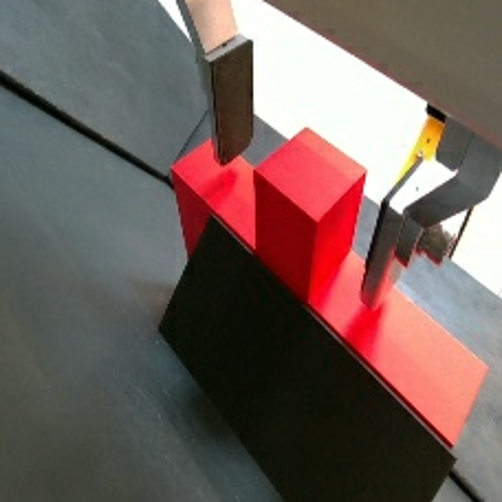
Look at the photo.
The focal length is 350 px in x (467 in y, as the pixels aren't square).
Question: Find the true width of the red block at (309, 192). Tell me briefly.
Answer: Roughly 4.4 cm.

